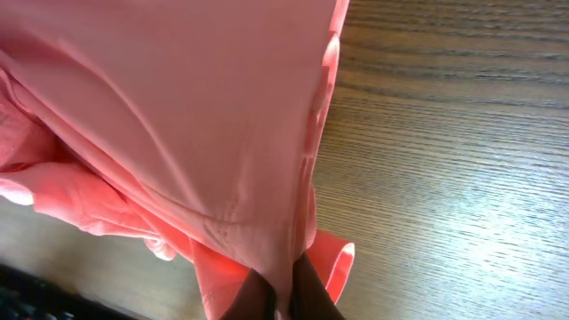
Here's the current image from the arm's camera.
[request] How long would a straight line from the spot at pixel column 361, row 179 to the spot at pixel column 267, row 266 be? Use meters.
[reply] 0.102 meters
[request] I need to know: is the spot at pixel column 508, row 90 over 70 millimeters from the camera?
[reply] Yes
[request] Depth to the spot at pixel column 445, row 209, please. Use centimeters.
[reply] 15.6 centimeters
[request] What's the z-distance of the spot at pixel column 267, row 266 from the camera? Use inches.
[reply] 3.1 inches
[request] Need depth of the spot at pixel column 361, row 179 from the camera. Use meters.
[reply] 0.165 meters
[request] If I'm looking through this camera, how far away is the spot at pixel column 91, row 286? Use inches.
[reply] 14.4 inches
